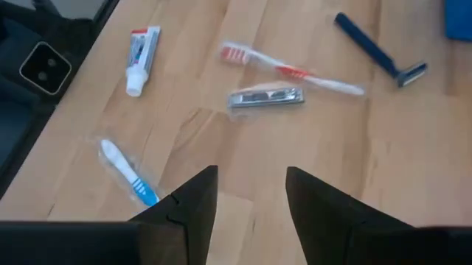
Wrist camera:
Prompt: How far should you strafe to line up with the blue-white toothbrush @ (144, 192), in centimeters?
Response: Left 9.2 cm.

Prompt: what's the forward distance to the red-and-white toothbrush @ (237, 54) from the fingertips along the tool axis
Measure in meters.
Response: 0.196 m.

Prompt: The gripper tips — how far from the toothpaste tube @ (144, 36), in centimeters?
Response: 25.0 cm.

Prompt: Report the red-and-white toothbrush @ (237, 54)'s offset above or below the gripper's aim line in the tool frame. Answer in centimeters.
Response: Up 4.6 cm.

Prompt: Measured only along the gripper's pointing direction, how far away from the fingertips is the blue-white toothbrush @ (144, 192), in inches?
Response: 3.6 in.

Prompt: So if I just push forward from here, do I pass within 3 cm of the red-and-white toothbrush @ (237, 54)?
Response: No.

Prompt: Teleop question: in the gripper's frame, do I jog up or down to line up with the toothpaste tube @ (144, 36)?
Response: Up.

